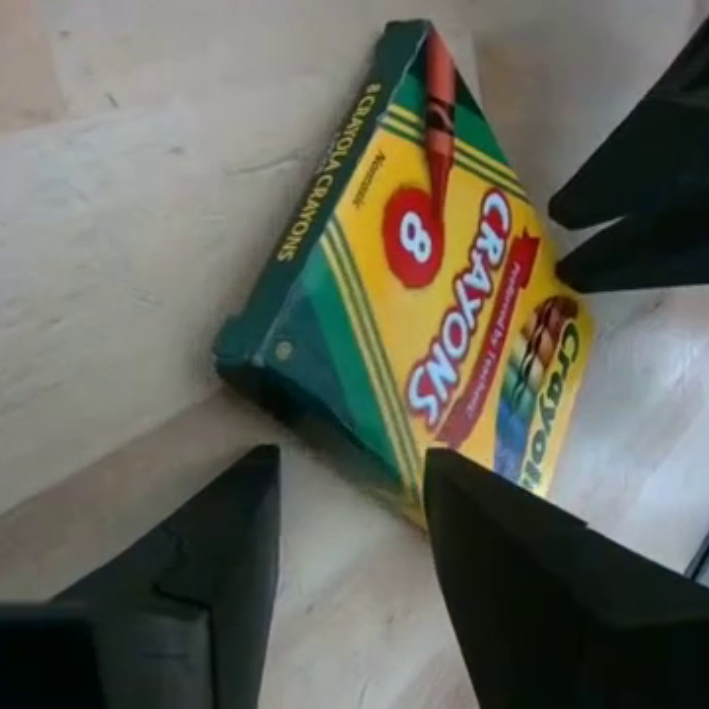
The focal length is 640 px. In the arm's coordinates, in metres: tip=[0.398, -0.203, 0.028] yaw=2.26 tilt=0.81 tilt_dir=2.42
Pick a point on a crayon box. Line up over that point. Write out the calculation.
Crayon box: at (404, 341)
Where the gripper would land: (354, 471)
Gap right in the image ≈ 0.011 m
Gap up in the image ≈ 0.022 m
Image right, in the arm's axes = (cos(yaw), sin(yaw)) = (cos(2.26), sin(2.26)) = (-0.636, 0.772)
Image up, in the arm's axes = (-sin(yaw), cos(yaw)) = (-0.772, -0.636)
Move = gap right * image right + gap up * image up = 0.011 * (-0.636, 0.772) + 0.022 * (-0.772, -0.636) = (-0.024, -0.005) m
Goal = tip + move = (0.398, -0.203) + (-0.024, -0.005) = (0.374, -0.208) m
Length of the move = sqrt((-0.024)^2 + (-0.005)^2) = 0.025 m
Lined up before moving (within 0.02 m)? 0.025 >= 0.02, so no
